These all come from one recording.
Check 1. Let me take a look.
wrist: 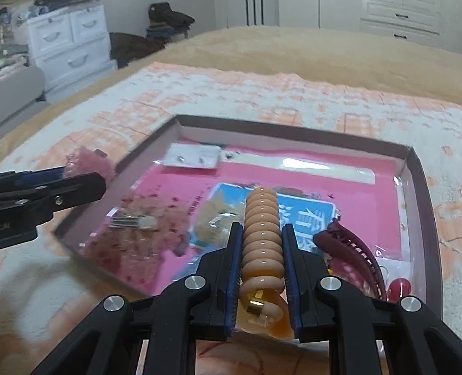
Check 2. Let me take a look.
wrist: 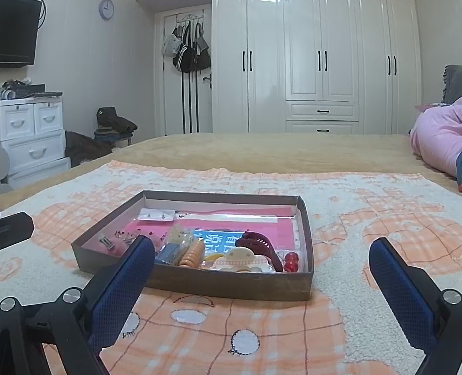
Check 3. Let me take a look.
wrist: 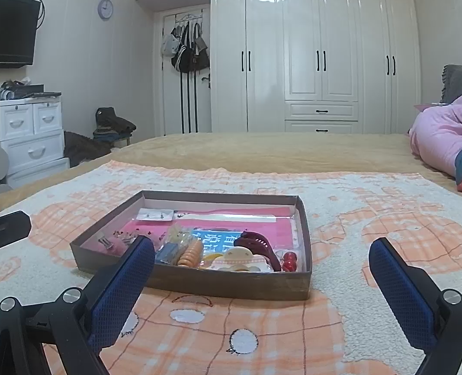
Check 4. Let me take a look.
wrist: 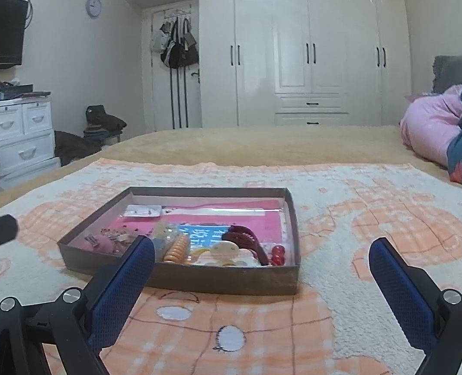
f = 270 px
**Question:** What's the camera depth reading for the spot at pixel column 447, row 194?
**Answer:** From where the picture was taken, the spot at pixel column 447, row 194 is about 0.413 m away.

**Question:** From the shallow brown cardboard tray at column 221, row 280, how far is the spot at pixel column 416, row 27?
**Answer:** The Euclidean distance from the shallow brown cardboard tray at column 221, row 280 to the spot at pixel column 416, row 27 measures 3.096 m.

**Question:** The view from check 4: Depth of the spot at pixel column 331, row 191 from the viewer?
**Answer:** Relative to the camera, the spot at pixel column 331, row 191 sits at a depth of 0.497 m.

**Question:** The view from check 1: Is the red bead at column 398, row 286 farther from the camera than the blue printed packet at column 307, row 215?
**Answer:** No.

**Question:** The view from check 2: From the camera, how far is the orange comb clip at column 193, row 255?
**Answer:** Seen from the camera, the orange comb clip at column 193, row 255 lies at a depth of 0.315 m.

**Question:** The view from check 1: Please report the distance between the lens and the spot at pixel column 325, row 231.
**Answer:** The camera's distance to the spot at pixel column 325, row 231 comes out to 0.193 m.

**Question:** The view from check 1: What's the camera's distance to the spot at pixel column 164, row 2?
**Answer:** The camera's distance to the spot at pixel column 164, row 2 comes out to 2.070 m.

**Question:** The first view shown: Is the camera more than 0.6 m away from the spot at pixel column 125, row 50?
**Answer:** Yes.

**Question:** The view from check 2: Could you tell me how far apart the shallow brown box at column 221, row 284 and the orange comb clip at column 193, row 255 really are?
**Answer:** The segment joining the shallow brown box at column 221, row 284 and the orange comb clip at column 193, row 255 has a length of 0.063 m.

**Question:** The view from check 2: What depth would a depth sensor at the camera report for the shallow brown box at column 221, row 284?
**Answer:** The depth at the shallow brown box at column 221, row 284 is 0.267 m.

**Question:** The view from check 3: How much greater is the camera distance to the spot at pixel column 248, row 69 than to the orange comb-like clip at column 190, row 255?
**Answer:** Taking the orange comb-like clip at column 190, row 255 as the reference, the spot at pixel column 248, row 69 is farther away by 2.301 m.

